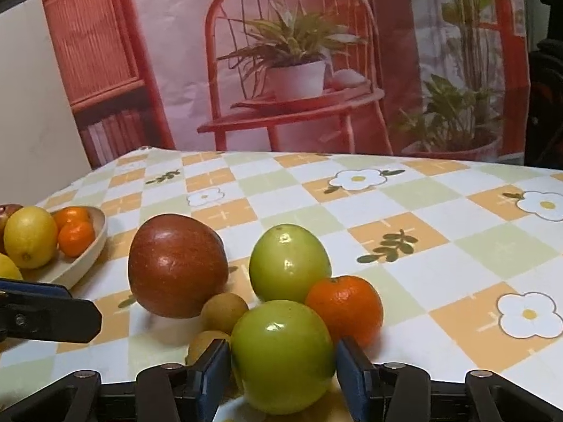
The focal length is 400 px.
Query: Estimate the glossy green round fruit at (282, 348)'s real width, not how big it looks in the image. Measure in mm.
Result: 36
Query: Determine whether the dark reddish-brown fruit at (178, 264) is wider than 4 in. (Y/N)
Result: N.
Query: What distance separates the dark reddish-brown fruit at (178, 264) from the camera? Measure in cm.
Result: 20.7
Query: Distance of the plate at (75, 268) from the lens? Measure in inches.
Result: 10.6
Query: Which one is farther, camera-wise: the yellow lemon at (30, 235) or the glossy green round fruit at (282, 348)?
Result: yellow lemon
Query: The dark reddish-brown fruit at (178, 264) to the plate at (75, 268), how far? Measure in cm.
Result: 11.7
